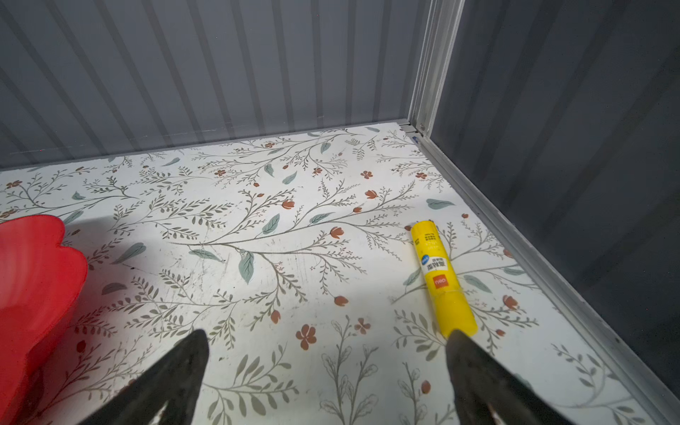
How far away does the spot at (239, 393) sit from the point where this was shot? Answer in a sentence.
That's 16.7 centimeters.
How far away does the spot at (343, 321) sit from the point where this was shot? Answer in a sentence.
That's 19.8 centimeters.
How far away does the spot at (93, 170) sit from the point where this was shot? Answer in a sentence.
That's 36.3 centimeters.
How far away does the spot at (112, 215) sit from the point where this was shot? Answer in a sentence.
That's 29.5 centimeters.
How far away does the spot at (123, 81) sit from the point where this was shot? Answer in a sentence.
That's 36.8 centimeters.
How far away does the spot at (109, 318) sit from the point where this was shot? Answer in a sentence.
That's 20.6 centimeters.
